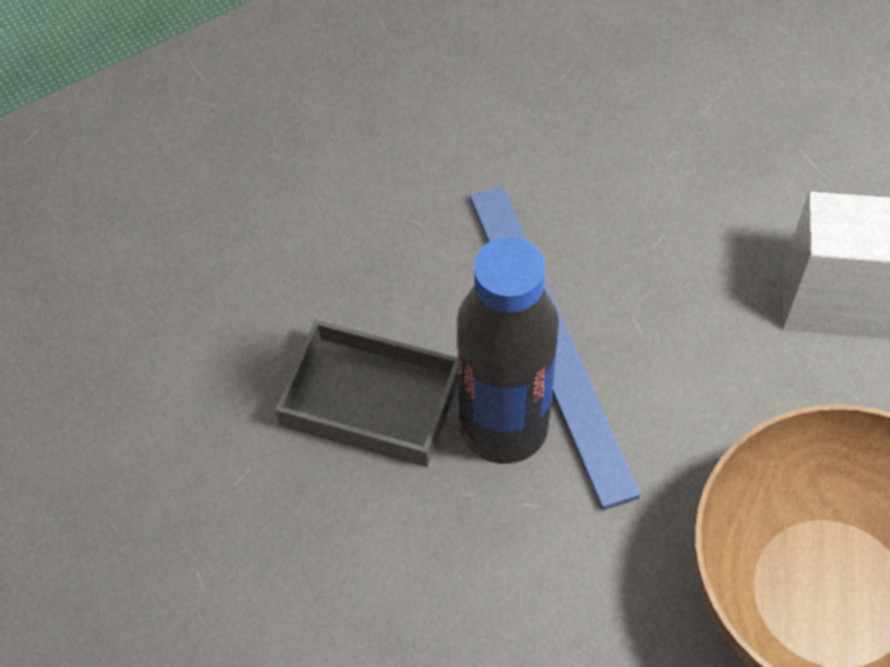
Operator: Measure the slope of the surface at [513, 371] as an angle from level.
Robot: 90°
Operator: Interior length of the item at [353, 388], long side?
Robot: 8 cm
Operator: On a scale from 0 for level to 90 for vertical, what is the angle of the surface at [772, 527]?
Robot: 37°
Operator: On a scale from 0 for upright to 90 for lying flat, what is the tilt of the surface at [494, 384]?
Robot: 0°
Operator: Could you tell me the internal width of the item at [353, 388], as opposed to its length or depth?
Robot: 5 cm
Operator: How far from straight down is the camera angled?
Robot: 31°
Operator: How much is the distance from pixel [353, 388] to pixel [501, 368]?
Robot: 13 cm
